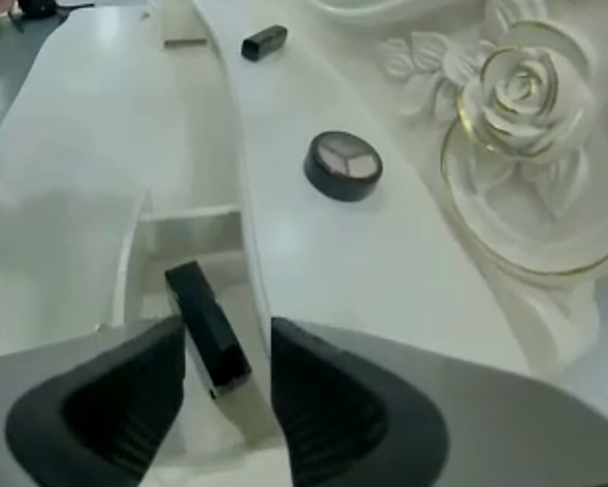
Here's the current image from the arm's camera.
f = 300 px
[request] camera to the open drawer at [160, 250] distance pls
[reply] 7.7 inches.
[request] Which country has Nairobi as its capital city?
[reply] Nairobi is the capital city of Kenya.
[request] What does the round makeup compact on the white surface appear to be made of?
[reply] The round compact appears to be made of dark plastic with a clear window in its lid.
[request] Which one's nearer, the point at [331, 250] or the point at [381, 20]?
[reply] The point at [331, 250].
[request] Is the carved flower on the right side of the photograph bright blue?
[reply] No, it is white with gold edging.
[request] How far apart are the open drawer at [160, 250] and the point at [331, 250] in real space, point to point?
[reply] 4.6 inches.
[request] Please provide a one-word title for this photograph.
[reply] Vanity
